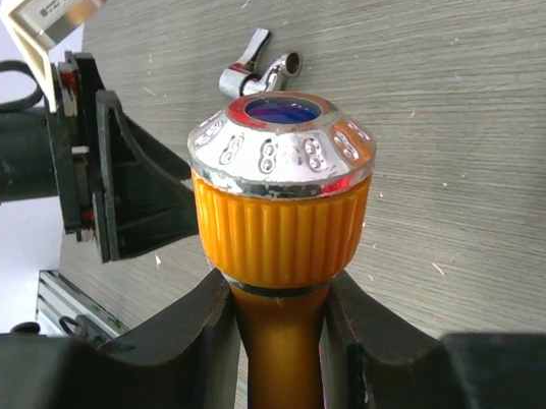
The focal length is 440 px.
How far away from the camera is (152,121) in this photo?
1.740ft

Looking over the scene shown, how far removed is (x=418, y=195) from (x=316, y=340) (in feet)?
0.61

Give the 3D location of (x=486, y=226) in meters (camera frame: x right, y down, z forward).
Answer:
(0.119, 0.012, 0.240)

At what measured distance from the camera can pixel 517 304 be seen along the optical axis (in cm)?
22.6

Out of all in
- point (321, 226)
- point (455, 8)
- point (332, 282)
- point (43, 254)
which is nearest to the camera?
point (321, 226)

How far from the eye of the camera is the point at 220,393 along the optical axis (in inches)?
3.49

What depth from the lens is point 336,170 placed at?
0.09m

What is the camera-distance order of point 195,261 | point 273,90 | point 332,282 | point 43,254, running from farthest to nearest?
point 43,254 > point 195,261 > point 273,90 > point 332,282

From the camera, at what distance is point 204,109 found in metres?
0.45

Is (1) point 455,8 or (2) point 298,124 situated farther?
(1) point 455,8

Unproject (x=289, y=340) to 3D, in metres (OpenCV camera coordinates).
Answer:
(0.004, 0.033, 0.106)

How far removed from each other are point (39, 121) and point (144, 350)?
0.23 meters

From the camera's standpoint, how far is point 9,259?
2.551 ft

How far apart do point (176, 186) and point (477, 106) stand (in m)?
0.18

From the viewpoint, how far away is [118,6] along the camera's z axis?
621 millimetres

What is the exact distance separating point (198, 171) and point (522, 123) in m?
0.20

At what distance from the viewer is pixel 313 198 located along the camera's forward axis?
0.09 meters

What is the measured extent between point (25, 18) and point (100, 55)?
47.0cm

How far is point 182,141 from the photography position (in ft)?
1.57

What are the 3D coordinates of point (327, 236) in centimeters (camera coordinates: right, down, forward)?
(1.2, 0.7, 9.3)

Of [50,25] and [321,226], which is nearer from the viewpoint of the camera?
[321,226]

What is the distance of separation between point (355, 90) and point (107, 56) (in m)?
0.46
